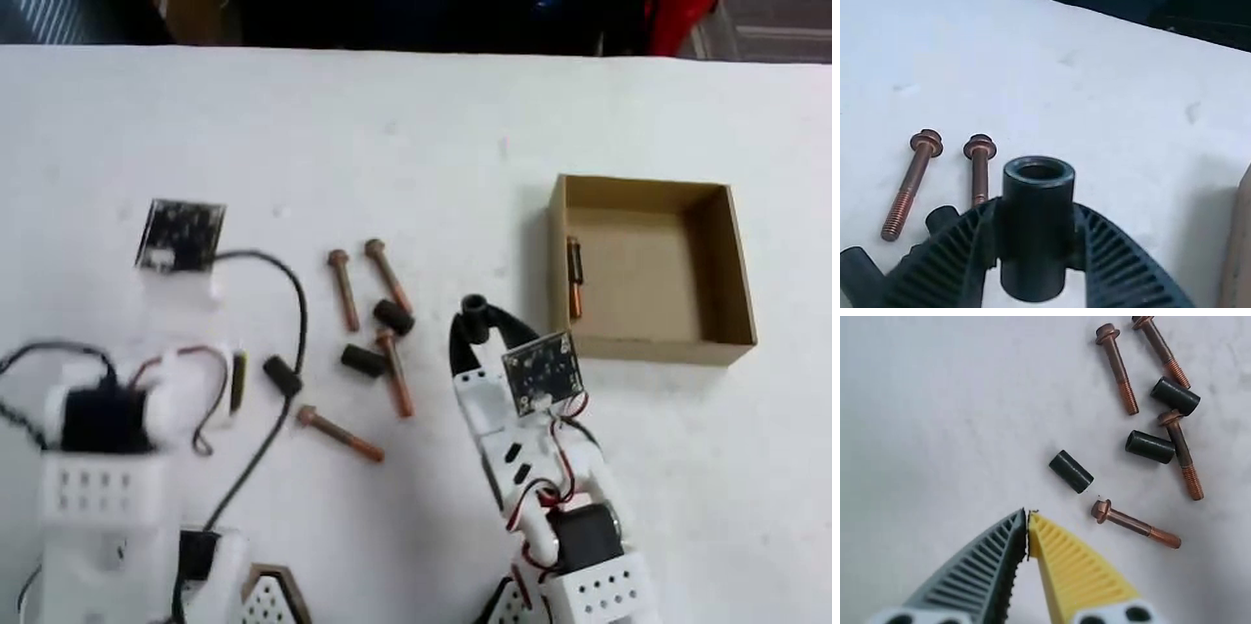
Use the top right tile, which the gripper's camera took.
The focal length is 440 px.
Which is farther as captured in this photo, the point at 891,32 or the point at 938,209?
the point at 891,32

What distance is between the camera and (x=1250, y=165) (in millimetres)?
274

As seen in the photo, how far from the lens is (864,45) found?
1.161 feet

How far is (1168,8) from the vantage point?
599 mm

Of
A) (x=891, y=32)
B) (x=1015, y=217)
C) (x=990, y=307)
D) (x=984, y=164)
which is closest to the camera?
(x=1015, y=217)

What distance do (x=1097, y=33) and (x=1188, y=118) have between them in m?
0.128

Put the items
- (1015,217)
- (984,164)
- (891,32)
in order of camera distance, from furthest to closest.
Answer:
1. (891,32)
2. (984,164)
3. (1015,217)

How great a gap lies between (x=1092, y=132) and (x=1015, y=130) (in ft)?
0.177

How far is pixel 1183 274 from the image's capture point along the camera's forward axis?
23.5cm

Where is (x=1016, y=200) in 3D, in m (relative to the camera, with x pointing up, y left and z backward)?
(-0.012, 0.008, -0.117)

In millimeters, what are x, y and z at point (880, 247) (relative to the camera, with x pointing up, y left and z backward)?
(-48, 84, -227)

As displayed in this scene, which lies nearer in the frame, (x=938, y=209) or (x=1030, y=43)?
(x=938, y=209)

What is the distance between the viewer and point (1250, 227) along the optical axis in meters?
0.221

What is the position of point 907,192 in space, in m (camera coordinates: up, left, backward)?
(-0.021, 0.076, -0.242)

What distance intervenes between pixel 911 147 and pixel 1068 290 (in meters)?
0.134

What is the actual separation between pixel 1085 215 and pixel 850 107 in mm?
231

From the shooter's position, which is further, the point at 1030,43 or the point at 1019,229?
the point at 1030,43

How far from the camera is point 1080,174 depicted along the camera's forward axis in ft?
0.913

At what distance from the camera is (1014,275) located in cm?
12.6

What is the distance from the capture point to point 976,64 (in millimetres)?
351

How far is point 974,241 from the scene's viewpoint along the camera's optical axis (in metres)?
0.110

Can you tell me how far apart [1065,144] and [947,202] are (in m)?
0.089

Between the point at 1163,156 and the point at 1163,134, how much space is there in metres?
0.023
